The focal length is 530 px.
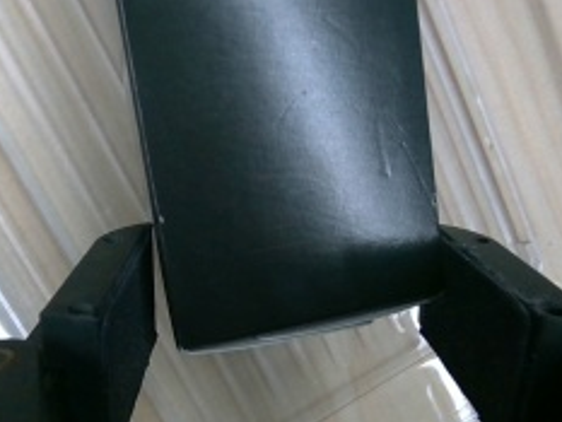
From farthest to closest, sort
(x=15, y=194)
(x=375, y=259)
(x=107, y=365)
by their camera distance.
(x=15, y=194) > (x=375, y=259) > (x=107, y=365)

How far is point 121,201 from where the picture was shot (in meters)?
0.135

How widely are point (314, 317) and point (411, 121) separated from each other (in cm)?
3.7

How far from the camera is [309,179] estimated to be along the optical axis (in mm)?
88

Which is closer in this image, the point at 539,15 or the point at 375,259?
the point at 375,259

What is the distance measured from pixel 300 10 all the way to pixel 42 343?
64mm

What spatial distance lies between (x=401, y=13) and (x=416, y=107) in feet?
0.052

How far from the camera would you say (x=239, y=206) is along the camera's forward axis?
0.086 m

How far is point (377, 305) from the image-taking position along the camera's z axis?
9.2 cm

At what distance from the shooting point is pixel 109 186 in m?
0.133

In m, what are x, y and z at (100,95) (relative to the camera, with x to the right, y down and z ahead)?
(-0.046, -0.029, 0.131)

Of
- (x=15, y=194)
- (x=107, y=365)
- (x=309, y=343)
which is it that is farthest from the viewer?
(x=309, y=343)

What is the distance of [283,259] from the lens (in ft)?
0.286

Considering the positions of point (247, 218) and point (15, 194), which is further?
point (15, 194)

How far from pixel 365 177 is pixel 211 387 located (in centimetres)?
8.5

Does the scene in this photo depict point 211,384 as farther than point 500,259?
Yes

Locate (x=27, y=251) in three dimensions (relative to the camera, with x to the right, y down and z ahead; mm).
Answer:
(-65, 10, 129)

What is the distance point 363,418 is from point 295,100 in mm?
111

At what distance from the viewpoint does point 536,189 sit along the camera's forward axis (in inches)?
6.65

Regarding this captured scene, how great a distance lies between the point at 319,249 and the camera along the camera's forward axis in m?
0.088

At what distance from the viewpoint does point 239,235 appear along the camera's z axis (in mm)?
86

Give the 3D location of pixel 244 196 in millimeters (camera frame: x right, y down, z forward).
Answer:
(-6, -2, 86)

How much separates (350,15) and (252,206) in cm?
3.5
